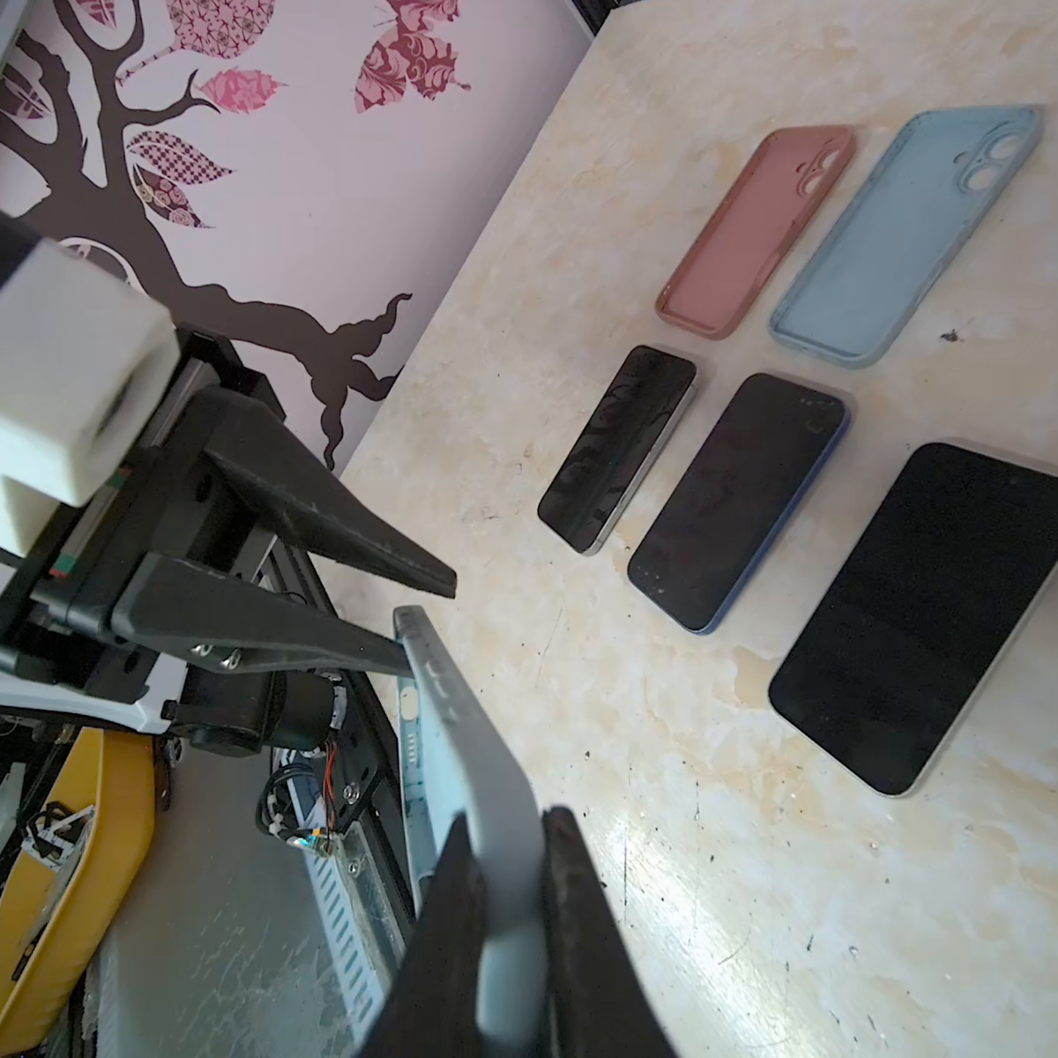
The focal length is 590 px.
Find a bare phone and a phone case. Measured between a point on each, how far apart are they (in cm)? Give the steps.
Bare phone: pixel (628, 428), depth ~ 42.6 cm
Phone case: pixel (939, 178), depth ~ 34.0 cm
Gap in the image plane ~ 20.5 cm
Depth gap = 42.6 - 34.0 = 8.6 cm
Straight-line distance = sqrt(gap in the image plane**2 + depth gap**2) = sqrt(20.5**2 + 8.6**2) = 22.2 cm
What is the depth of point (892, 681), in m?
0.27
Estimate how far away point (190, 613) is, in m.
0.16
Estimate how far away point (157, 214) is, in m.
0.61
